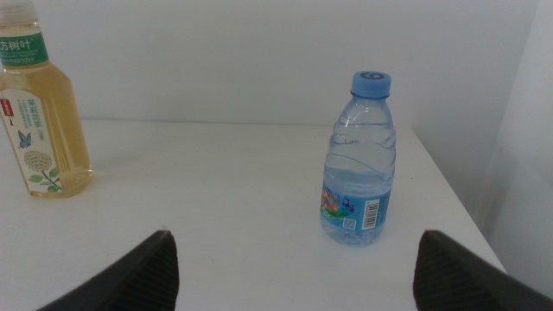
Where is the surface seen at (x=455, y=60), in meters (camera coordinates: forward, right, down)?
(0.592, 0.279, -0.147)

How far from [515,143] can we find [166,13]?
0.553 metres

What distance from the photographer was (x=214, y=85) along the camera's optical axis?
61.6 centimetres

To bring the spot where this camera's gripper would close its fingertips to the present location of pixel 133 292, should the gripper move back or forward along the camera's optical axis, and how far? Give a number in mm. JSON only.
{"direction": "back", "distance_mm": 32}

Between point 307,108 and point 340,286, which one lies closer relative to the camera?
point 340,286

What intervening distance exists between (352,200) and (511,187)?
390 mm

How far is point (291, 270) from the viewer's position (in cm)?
34.9

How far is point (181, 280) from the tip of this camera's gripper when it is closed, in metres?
0.244

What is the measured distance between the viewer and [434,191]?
474 mm

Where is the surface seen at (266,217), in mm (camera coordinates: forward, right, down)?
(419, -5, 64)

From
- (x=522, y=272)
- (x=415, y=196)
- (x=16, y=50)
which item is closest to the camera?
(x=16, y=50)

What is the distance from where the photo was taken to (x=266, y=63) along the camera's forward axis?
0.599 metres

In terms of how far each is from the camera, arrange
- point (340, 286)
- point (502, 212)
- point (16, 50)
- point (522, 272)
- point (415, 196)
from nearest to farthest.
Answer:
point (340, 286) < point (16, 50) < point (415, 196) < point (522, 272) < point (502, 212)

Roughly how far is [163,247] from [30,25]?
0.374 meters

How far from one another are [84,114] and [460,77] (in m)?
0.602

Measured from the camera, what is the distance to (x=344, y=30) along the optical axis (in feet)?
1.883

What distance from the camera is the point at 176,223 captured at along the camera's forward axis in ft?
1.330

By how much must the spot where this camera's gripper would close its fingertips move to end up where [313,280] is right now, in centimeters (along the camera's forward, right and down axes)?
(22.1, 2.9, 7.5)

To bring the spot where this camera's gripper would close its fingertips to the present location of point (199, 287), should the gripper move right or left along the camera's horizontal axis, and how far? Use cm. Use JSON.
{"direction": "left", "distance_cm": 6.8}

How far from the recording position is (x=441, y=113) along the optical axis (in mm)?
635

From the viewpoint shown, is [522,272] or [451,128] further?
[451,128]

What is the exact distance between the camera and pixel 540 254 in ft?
1.721

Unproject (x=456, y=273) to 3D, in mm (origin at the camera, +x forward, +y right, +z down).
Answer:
(94, 45, 28)

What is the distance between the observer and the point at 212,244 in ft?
1.238

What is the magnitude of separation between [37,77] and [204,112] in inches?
11.07

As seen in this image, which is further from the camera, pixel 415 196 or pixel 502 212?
pixel 502 212

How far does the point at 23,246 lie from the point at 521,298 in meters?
0.409
